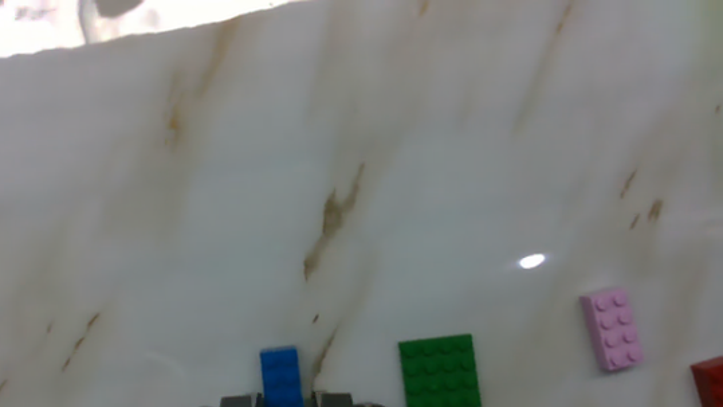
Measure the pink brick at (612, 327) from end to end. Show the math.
Actual span ≈ 3.5 cm
Edges: (601, 290), (624, 369)
Span in the image = √((624 - 601)² + (369 - 290)²) = 82 px
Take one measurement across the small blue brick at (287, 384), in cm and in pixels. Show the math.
Actual span ≈ 1.6 cm
Edges: (262, 387), (301, 383)
Span in the image = √((301 - 262)² + (387 - 383)²) = 39 px
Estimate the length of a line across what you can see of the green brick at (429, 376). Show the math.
Actual span ≈ 3.1 cm
Edges: (405, 380), (476, 371)
Span in the image = √((476 - 405)² + (380 - 371)²) = 72 px
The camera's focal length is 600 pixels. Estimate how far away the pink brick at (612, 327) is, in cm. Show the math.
Depth = focal length · actual span / span in the image = 600 · 3.5 / 82 = 25.6 cm
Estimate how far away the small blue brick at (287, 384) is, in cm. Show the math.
Depth = focal length · actual span / span in the image = 600 · 1.6 / 39 = 24.6 cm
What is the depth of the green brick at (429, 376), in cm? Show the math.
Depth = focal length · actual span / span in the image = 600 · 3.1 / 72 = 25.8 cm
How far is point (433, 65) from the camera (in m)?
0.27
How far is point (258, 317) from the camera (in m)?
0.26
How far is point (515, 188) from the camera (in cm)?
26.9
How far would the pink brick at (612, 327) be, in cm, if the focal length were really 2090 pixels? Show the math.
Depth = focal length · actual span / span in the image = 2090 · 3.5 / 82 = 89.2 cm
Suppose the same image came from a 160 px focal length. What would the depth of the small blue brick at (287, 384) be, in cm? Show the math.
Depth = focal length · actual span / span in the image = 160 · 1.6 / 39 = 6.6 cm
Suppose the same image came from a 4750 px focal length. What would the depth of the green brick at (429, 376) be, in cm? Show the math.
Depth = focal length · actual span / span in the image = 4750 · 3.1 / 72 = 204.5 cm
